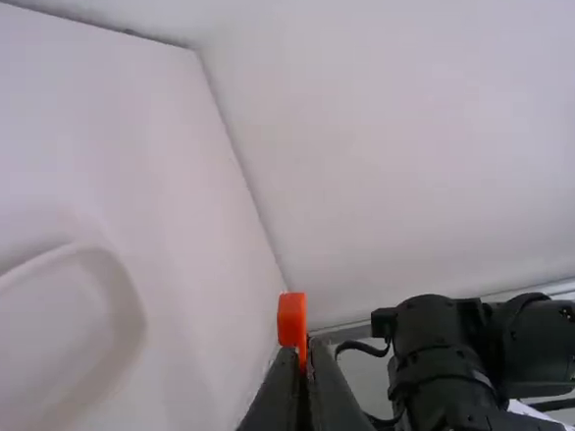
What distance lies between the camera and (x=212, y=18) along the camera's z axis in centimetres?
76.5

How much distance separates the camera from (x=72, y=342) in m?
0.39

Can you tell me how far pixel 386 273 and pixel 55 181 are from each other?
75.4 centimetres

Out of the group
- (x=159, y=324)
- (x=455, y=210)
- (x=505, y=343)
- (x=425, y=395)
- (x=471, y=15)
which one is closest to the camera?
(x=425, y=395)

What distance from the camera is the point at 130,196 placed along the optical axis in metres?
0.54

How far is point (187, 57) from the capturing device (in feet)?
2.80

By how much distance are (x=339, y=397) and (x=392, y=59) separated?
858 millimetres

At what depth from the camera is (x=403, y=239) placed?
3.029ft

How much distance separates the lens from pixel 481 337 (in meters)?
0.26

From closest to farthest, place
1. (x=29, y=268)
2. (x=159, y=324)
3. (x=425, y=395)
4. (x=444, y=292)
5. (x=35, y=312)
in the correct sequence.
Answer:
(x=425, y=395)
(x=29, y=268)
(x=35, y=312)
(x=159, y=324)
(x=444, y=292)

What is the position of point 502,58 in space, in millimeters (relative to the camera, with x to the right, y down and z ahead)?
(439, -320, 765)

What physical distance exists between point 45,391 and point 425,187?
0.79m

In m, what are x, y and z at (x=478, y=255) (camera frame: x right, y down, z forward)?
(0.455, 0.096, 0.893)

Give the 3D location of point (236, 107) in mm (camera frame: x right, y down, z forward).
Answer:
(-120, -257, 921)

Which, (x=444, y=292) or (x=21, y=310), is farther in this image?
(x=444, y=292)

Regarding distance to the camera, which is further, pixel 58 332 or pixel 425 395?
pixel 58 332

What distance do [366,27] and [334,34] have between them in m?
0.07

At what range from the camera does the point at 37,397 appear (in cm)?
34.1

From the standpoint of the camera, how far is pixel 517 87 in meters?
0.77

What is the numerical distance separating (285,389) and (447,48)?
0.87 metres

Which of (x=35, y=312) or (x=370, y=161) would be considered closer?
(x=35, y=312)

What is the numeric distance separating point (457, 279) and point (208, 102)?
0.73 meters

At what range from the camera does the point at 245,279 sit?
808 mm
